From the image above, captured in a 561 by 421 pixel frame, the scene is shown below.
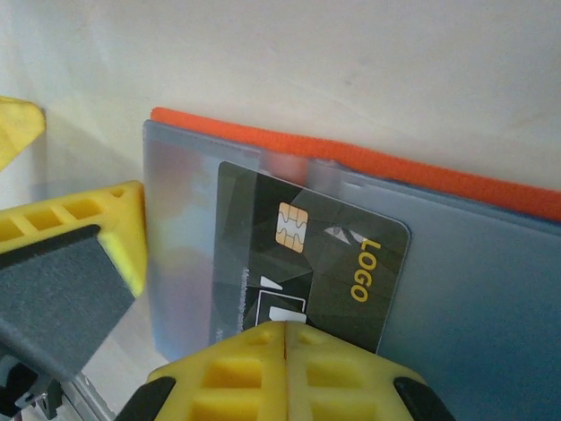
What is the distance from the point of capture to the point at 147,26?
117 millimetres

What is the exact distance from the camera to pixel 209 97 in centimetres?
10.7

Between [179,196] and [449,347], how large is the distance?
3.42 inches

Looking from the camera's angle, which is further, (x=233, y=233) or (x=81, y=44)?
(x=81, y=44)

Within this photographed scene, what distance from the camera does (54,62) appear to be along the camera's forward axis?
0.165m

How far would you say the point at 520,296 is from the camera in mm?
64

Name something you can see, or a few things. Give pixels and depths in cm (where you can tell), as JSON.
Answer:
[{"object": "dark credit card", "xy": [309, 257], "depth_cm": 8.8}, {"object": "open card holder", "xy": [425, 172], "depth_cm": 7.3}, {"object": "clear pocket", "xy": [183, 221]}, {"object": "worktop", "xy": [353, 69], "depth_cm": 7.8}]

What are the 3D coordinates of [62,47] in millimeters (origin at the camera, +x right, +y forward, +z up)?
(-98, 157, 73)

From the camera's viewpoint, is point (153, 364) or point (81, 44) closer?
point (81, 44)

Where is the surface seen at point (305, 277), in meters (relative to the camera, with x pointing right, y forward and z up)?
(0.006, 0.090, -0.017)

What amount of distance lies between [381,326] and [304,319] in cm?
2.1

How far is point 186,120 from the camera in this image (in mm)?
114

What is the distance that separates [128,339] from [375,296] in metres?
0.154

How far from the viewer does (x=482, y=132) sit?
0.066 m

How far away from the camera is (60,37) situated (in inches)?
6.13

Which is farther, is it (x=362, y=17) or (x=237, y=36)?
(x=237, y=36)

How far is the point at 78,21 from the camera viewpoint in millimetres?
143

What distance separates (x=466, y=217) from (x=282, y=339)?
4.6cm
